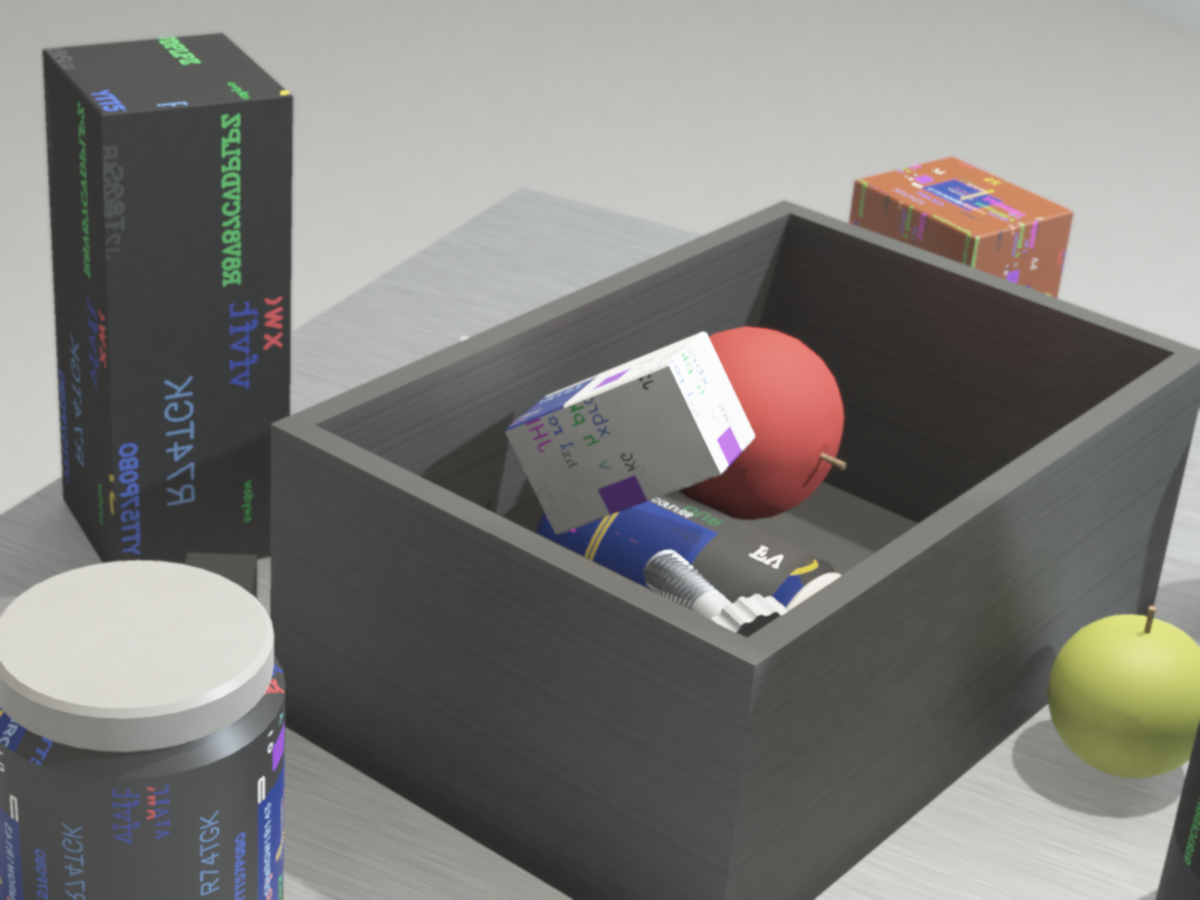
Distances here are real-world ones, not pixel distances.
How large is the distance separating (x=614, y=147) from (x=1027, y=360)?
250.6 cm

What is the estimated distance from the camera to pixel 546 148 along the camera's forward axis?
3.332m

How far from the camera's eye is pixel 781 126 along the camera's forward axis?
349.3 centimetres

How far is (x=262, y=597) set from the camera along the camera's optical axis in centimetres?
87.0

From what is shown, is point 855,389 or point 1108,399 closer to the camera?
point 1108,399

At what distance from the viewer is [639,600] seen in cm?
66.4

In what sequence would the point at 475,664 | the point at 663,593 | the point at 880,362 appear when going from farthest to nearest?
the point at 880,362 → the point at 663,593 → the point at 475,664

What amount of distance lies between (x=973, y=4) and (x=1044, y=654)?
3.491 metres

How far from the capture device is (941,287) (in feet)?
2.971

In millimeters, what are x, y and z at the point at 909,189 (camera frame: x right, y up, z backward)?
(139, 117, -1000)

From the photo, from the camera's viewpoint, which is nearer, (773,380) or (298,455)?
(298,455)

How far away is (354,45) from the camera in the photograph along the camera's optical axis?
3.680m

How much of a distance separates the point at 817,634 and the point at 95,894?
22.3 cm

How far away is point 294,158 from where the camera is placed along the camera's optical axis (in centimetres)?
322.0

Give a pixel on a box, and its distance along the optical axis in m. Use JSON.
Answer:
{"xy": [631, 434], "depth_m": 0.777}

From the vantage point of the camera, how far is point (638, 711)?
2.217 ft

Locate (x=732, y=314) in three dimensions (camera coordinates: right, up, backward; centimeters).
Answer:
(5.6, 5.7, -93.5)

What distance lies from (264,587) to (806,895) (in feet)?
0.870
